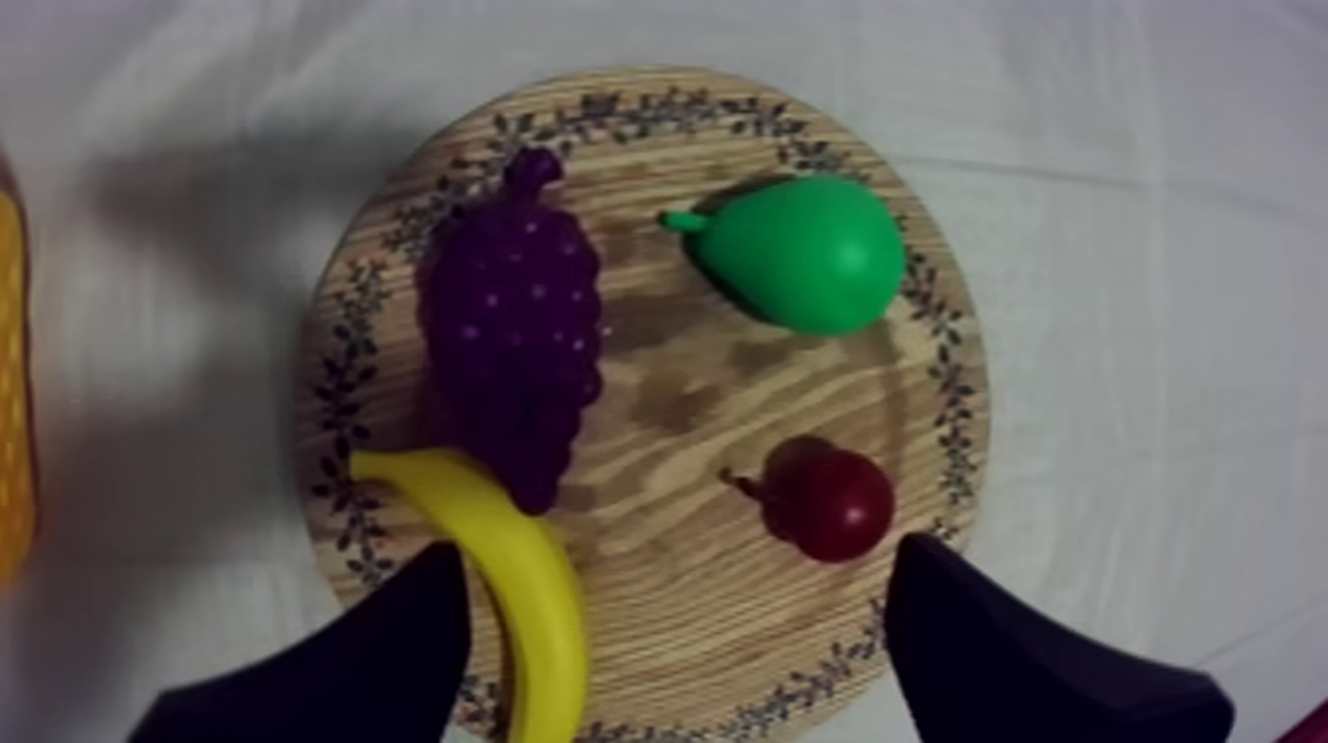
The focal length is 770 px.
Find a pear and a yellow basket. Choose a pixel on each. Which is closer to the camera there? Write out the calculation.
Pear: at (799, 244), depth ≈ 29.4 cm
Yellow basket: at (16, 445), depth ≈ 24.7 cm
Compare the depths: 24.7 < 29.4
Answer: yellow basket
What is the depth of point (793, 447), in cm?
35.7
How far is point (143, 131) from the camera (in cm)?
28.4
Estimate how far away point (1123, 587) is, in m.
0.413
